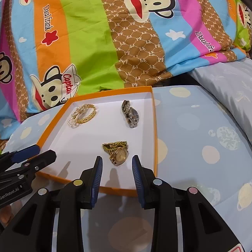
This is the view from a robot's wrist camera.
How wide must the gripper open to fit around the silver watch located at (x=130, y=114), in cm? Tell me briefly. Around 2.3 cm, I'd say.
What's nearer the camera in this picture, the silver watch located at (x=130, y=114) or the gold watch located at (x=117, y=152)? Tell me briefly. The gold watch, I think.
